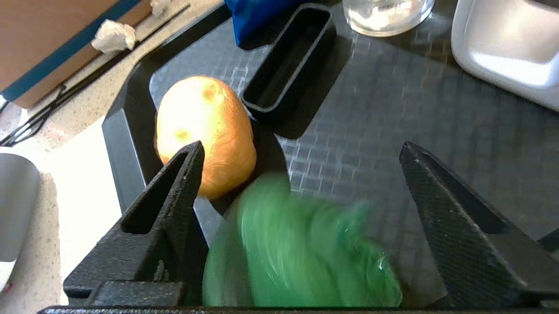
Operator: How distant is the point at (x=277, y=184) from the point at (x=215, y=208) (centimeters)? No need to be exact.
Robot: 5 cm.
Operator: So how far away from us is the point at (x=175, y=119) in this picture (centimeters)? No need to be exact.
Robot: 18 cm.
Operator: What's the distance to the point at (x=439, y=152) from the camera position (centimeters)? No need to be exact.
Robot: 17 cm.
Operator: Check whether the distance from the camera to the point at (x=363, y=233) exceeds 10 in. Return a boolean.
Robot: False
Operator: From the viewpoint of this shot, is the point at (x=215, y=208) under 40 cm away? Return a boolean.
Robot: True
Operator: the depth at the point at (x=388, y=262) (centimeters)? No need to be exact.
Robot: 16 cm.
